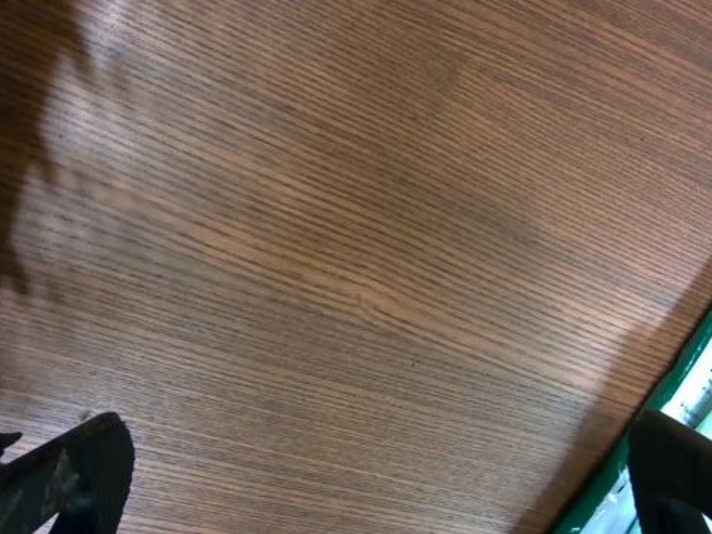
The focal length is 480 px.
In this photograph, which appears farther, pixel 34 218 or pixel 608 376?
pixel 608 376

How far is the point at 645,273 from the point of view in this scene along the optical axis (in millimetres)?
191

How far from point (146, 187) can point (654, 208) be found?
192mm

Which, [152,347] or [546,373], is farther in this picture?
[546,373]

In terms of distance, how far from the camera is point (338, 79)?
16.5 cm

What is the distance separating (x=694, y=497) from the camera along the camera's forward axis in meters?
0.070

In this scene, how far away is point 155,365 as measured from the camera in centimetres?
17.0

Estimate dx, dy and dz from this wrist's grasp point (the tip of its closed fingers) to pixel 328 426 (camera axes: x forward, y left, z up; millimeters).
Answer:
(86, 14, -26)

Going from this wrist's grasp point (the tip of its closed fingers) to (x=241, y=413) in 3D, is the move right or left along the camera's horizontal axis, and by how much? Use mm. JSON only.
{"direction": "left", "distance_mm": 46}

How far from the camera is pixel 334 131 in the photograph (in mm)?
167

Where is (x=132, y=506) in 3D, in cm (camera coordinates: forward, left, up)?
(17.6, 8.0, -8.6)

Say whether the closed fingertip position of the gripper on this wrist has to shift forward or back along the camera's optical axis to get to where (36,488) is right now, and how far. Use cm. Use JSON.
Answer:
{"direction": "back", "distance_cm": 2.3}

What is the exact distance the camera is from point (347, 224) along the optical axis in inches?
6.77

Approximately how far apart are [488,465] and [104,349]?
0.496 feet

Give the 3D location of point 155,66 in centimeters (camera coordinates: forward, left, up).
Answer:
(15.7, 6.4, 6.4)

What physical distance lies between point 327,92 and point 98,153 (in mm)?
77

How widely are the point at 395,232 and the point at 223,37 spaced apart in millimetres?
86

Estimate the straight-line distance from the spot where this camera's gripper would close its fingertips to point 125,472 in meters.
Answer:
0.050

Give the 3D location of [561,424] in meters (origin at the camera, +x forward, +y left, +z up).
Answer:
(0.195, -0.085, -0.066)

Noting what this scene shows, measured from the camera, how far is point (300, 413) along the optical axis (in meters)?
0.179

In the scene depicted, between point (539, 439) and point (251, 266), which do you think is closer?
point (251, 266)

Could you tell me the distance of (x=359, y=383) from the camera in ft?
0.593

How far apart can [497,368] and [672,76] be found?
0.134m

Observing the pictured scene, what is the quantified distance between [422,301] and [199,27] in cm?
12.0

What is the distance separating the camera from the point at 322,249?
172 millimetres
